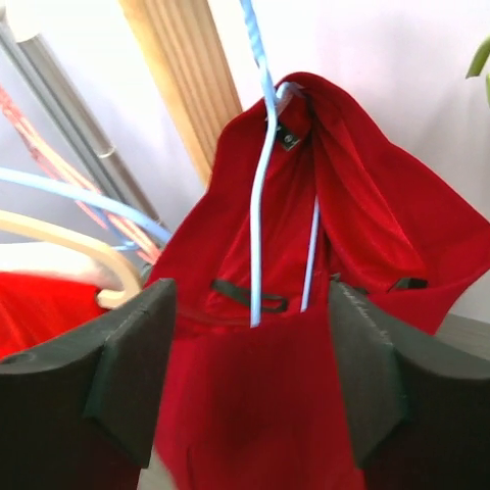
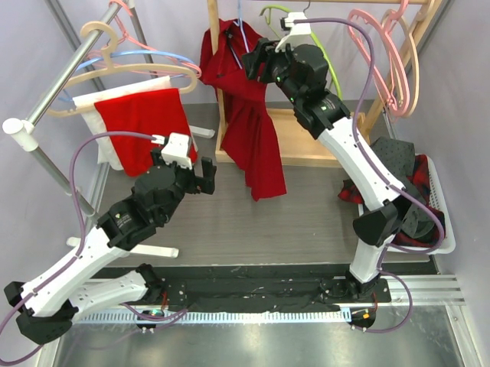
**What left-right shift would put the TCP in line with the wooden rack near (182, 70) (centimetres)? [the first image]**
4 to the left

